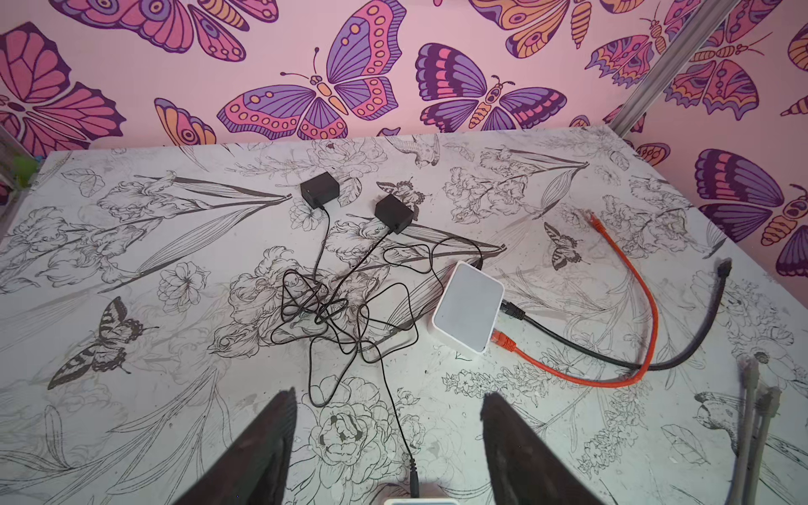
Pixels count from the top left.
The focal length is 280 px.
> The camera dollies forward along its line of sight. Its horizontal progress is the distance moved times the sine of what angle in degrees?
36 deg.
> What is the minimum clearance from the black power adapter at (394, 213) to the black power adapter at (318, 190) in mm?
62 mm.
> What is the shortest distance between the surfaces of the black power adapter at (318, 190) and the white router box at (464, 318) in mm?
202 mm.
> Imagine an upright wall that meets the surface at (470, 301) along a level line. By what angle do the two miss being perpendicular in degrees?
1 deg.
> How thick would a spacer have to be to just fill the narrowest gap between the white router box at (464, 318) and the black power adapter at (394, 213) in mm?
90 mm.
